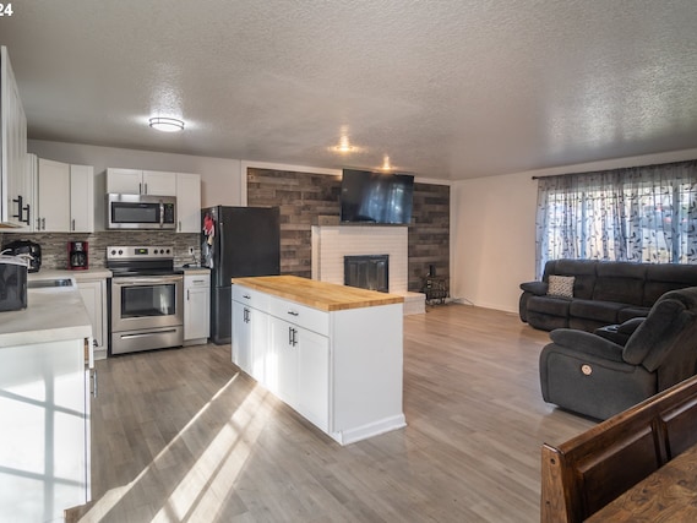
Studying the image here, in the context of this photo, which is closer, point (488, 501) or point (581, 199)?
point (488, 501)

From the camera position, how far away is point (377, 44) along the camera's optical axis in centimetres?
245

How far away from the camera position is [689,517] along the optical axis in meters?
0.83

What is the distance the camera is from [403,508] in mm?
2154

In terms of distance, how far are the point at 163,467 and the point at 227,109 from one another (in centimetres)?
274

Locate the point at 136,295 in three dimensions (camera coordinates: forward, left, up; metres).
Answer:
(4.94, 2.38, -0.39)

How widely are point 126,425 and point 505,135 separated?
14.3 feet

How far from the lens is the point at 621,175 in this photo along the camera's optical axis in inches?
236

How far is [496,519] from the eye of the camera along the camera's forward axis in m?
2.07

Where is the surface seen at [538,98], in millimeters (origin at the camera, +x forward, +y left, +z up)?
(3406, -1470, 1262)

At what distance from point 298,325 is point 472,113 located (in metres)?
2.35

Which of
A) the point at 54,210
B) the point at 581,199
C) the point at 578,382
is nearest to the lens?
the point at 578,382

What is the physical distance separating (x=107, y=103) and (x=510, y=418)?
4002 millimetres

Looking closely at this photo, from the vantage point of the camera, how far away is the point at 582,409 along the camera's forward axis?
3.24 m

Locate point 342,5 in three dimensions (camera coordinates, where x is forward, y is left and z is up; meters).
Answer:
(2.03, 0.03, 1.18)

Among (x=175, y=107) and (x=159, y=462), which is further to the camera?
(x=175, y=107)

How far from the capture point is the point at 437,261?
858cm

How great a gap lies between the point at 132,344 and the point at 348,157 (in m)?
3.56

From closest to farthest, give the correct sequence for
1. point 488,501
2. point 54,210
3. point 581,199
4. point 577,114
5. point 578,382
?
point 488,501 < point 578,382 < point 577,114 < point 54,210 < point 581,199

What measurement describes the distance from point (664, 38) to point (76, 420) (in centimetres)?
357

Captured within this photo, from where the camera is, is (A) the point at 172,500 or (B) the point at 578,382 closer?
(A) the point at 172,500

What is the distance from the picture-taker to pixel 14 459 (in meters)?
1.90

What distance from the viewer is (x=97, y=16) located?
7.11ft
